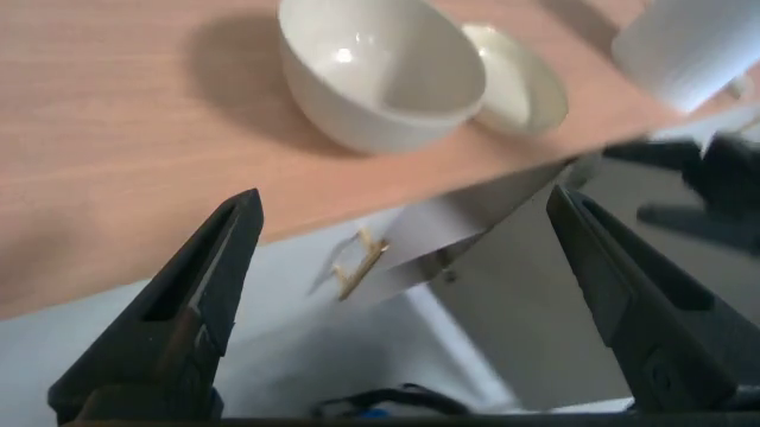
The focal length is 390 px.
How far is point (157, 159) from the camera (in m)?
0.211
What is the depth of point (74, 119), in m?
0.206
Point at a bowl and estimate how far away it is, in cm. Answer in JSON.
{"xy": [384, 69], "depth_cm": 31.4}
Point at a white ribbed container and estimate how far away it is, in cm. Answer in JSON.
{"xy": [686, 46], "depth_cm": 49.2}
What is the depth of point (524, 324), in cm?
83.2
